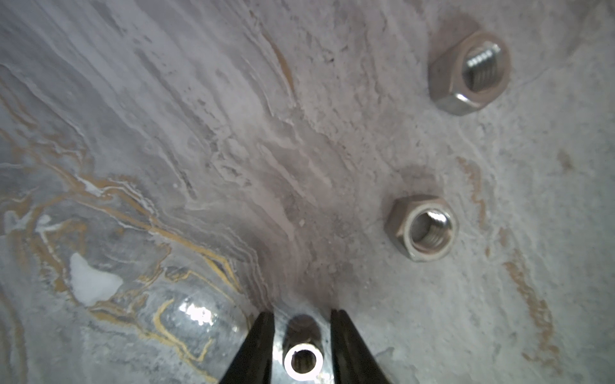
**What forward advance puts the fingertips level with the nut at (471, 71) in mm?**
38 mm.

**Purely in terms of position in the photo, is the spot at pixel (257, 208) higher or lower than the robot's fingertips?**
Higher.

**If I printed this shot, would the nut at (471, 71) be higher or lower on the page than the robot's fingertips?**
Higher.

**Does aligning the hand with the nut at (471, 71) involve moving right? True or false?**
True.

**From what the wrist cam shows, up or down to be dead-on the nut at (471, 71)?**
Up.

